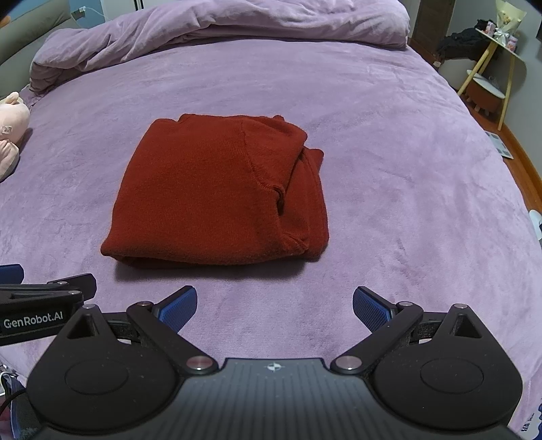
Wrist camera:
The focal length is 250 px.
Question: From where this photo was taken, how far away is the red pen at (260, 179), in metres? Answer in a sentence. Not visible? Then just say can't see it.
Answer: can't see it

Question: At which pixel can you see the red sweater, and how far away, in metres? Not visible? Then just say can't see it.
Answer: (217, 193), 0.247 meters

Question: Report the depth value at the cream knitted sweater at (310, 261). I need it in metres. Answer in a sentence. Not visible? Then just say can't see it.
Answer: can't see it

